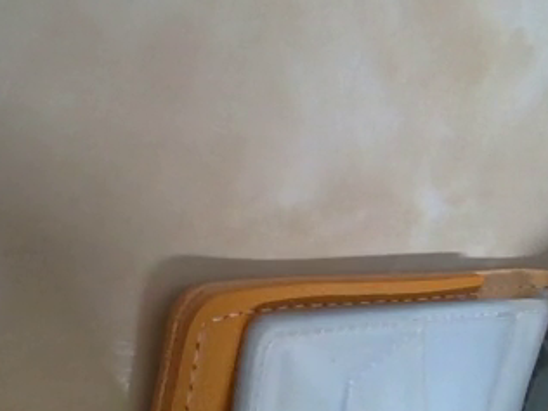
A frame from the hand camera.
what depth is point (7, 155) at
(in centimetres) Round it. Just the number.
7
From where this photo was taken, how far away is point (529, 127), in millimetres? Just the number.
121
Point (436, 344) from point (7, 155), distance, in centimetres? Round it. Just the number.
7
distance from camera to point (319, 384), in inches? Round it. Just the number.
4
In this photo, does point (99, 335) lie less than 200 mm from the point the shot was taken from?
Yes
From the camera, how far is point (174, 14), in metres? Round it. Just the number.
0.08
